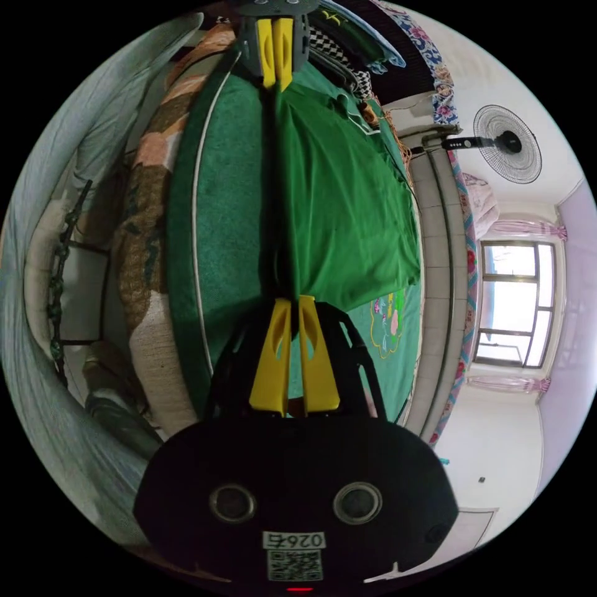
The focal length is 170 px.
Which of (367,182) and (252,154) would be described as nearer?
(252,154)

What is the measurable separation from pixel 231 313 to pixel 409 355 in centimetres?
92.4

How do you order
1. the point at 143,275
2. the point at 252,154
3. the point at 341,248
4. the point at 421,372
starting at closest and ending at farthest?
the point at 143,275 < the point at 252,154 < the point at 341,248 < the point at 421,372

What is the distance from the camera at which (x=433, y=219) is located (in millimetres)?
1351

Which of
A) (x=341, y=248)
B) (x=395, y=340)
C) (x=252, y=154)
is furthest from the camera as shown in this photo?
(x=395, y=340)

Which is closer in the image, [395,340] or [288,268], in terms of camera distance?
[288,268]

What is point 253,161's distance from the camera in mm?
186

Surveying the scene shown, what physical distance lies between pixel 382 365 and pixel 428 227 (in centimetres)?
170.4

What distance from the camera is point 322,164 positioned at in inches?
10.04

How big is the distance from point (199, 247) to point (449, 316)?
2.06 m

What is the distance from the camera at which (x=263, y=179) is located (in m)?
0.20

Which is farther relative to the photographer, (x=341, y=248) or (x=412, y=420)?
(x=412, y=420)

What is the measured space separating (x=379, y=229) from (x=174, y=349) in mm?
523

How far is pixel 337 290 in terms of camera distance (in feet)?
1.04

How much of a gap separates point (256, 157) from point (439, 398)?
2.50 metres

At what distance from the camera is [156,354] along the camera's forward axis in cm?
14.8

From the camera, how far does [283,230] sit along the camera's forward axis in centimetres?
21.3

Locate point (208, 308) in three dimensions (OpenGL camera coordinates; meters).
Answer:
(-0.096, -0.008, -0.174)

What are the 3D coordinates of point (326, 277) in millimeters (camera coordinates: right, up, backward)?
(49, 42, -292)

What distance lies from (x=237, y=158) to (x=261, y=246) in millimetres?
124

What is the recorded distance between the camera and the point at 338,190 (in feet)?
0.94

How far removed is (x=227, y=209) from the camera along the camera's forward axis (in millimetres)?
175

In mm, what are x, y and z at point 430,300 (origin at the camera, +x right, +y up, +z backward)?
(1410, 16, -1542)
